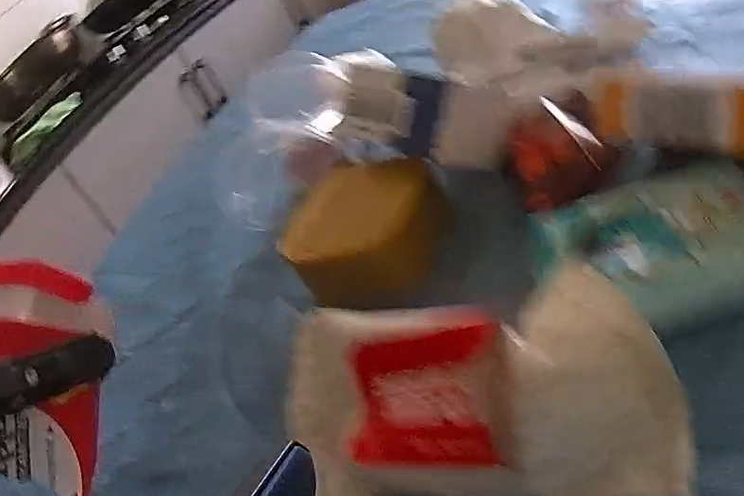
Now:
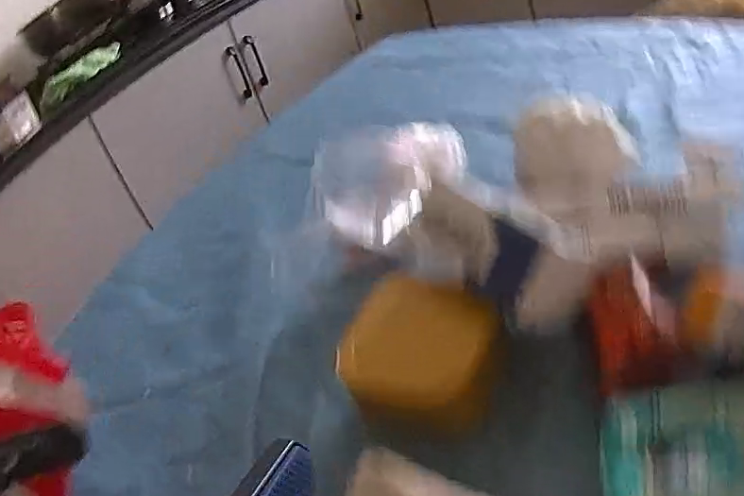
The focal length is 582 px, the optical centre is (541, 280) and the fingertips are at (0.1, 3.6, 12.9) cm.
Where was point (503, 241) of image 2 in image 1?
[416, 96]
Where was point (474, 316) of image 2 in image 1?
[404, 176]
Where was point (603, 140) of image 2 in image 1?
[510, 14]
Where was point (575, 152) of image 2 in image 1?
[485, 32]
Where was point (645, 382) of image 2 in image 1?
[572, 196]
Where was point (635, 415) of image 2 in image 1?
[562, 219]
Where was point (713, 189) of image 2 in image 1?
[615, 24]
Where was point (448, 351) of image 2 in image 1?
[382, 209]
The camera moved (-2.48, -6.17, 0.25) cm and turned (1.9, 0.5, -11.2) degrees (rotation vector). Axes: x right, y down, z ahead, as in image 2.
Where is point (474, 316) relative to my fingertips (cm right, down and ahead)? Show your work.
Same point in image 1: (404, 176)
Lens distortion: small
Corrected for the turn = (404, 176) rotated by (-1.9, -0.5, 11.2) degrees = (420, 171)
Disparity in y = 171 - 316 = -145 px
Pixels from centre = 171 - 280 = -109 px
Depth = (focal length × move down - pixels from centre × move ahead) / disparity = (582 × (-6.17) - (-109) × 0.25) / (-145) = (-3590.94 - (-27.25)) / (-145) = -3563.69 / (-145) = 24.6 cm
Right of the camera = (x - centre x) × depth / focal length = (474 - 541) × 24.6 / 582 = -2.8 cm
Down from the camera = (y - centre y) × depth / focal length = (316 - 280) × 24.6 / 582 = 1.5 cm
From the fingertips = (right, down, depth) - fingertips = (-2.8, 1.5, 24.6) - (0.1, 3.6, 12.9) = (-2.9, -2.1, 11.7) cm
Would the fingertips close on that exact spot? no
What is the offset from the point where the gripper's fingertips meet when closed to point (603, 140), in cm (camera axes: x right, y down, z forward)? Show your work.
Same point in image 1: (510, 14)
Lens distortion: too large to triangulate
Depth ≈ 30.7 cm
Right of the camera ≈ 3.3 cm
Down from the camera ≈ -7.6 cm
From the fingertips = (right, down, depth) - fingertips = (3.3, -7.6, 30.7) - (0.1, 3.6, 12.9) = (3.2, -11.2, 17.8) cm
Would the fingertips close on that exact spot? no
